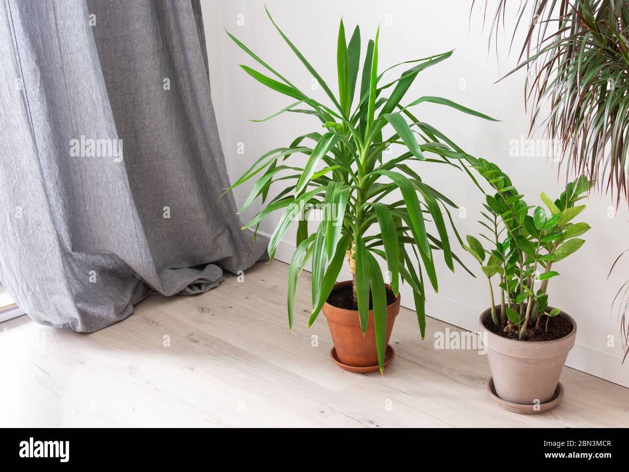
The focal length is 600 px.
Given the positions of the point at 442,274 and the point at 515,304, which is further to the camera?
the point at 442,274

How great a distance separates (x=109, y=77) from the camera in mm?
2284

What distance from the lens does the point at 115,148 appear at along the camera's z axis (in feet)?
7.19

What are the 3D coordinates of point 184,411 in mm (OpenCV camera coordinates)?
(-382, 515, 1753)

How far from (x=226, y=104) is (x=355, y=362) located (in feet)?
4.88

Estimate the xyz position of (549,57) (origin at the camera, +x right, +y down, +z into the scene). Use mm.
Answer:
(643, -490, 1633)

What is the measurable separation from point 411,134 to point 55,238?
1320 millimetres

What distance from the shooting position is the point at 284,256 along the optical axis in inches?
111

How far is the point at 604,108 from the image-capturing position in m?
1.19

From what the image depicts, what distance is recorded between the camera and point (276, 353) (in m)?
2.05

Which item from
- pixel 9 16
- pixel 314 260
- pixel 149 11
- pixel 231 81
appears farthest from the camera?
pixel 231 81

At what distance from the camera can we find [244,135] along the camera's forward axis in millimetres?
2805

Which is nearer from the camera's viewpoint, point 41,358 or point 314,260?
point 314,260

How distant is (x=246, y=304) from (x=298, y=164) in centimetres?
65

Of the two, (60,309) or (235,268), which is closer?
(60,309)

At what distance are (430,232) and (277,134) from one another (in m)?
0.87

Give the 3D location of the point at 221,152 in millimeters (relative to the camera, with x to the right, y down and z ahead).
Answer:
(-404, -362, 2602)

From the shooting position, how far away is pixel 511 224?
1601mm

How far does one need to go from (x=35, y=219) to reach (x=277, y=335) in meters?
0.93

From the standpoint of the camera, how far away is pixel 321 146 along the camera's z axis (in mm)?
1551

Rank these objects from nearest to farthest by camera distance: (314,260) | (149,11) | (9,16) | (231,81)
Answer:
(314,260)
(9,16)
(149,11)
(231,81)

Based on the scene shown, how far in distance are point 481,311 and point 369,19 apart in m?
1.13

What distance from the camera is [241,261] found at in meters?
2.71
